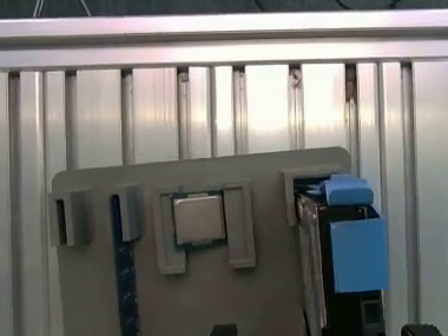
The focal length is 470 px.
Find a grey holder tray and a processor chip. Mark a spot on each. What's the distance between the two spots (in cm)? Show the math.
Grey holder tray: at (259, 311), depth: about 32.1 cm
Processor chip: at (199, 221), depth: about 31.3 cm
Offset across the image: about 7.5 cm
Depth offset = 32.1 - 31.3 = 0.8 cm
Total distance = sqrt(offset across the image^2 + depth offset^2) = sqrt(7.5^2 + 0.8^2) = 7.5 cm
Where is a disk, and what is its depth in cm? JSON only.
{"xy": [347, 258], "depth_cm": 17.2}
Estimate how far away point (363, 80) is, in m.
0.335
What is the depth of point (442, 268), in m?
0.334
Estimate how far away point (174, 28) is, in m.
0.333
